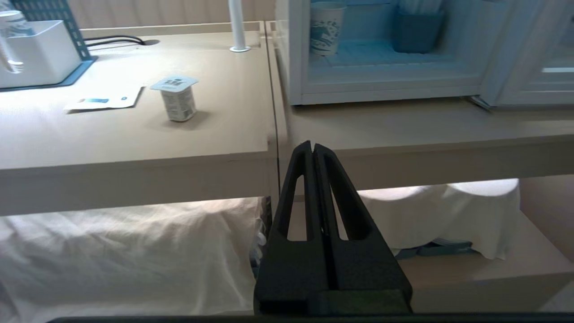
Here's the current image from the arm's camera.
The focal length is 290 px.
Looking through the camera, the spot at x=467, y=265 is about 0.85 m away.
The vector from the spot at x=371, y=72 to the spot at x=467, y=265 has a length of 0.67 m.
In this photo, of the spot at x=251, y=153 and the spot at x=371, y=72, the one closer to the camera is the spot at x=251, y=153.
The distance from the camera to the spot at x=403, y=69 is 0.55 m.
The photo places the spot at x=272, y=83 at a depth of 0.58 m.
